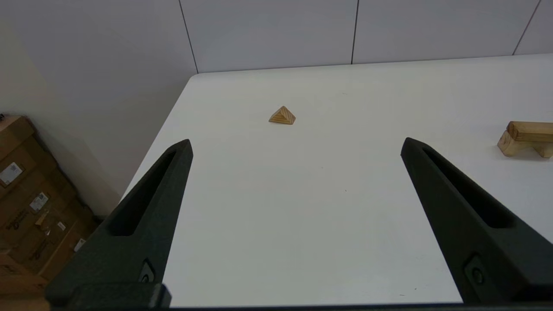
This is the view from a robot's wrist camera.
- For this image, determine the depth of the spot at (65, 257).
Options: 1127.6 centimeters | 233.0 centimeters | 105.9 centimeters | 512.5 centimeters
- 105.9 centimeters
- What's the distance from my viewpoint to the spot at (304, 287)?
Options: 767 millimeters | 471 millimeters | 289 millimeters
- 289 millimeters
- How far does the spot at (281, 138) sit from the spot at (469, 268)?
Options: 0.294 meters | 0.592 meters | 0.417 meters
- 0.417 meters
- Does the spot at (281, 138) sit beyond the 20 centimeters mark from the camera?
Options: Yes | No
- Yes
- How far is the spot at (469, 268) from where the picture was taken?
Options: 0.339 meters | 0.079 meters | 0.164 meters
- 0.079 meters
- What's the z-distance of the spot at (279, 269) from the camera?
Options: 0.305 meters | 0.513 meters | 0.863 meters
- 0.305 meters
